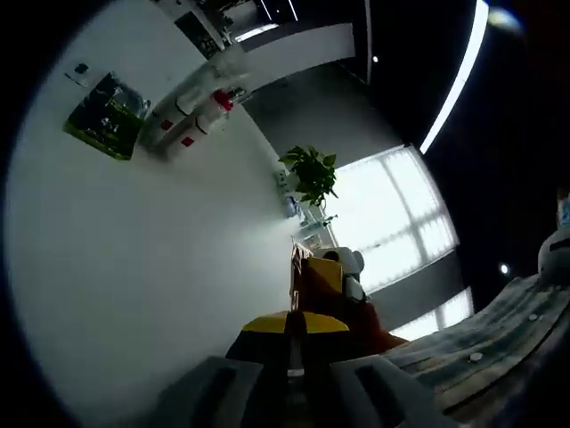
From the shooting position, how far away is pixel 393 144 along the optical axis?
229.0cm

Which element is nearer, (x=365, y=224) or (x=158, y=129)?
(x=158, y=129)

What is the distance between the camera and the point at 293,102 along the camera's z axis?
105.84 inches

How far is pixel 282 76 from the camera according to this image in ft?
6.930

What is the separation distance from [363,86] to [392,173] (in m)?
1.773

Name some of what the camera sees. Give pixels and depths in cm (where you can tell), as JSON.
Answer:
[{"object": "crinkled gold foil pouch", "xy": [294, 260]}, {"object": "white counter", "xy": [134, 267], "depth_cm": 13.3}]

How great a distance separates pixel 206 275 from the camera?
0.241 meters

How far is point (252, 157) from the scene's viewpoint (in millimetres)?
752

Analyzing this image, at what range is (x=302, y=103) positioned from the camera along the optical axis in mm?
2652

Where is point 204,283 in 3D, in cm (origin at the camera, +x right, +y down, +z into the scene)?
(-12.3, 7.9, 23.1)

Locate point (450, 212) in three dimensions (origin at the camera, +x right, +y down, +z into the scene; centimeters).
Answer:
(225.0, -18.3, 199.9)

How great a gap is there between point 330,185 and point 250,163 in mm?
542

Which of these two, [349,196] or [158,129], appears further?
[349,196]

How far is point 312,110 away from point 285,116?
17.49 inches

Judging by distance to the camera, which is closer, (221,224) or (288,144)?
(221,224)

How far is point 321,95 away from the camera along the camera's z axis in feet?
8.545

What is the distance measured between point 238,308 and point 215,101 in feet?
1.037

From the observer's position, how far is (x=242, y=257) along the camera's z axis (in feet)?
1.196
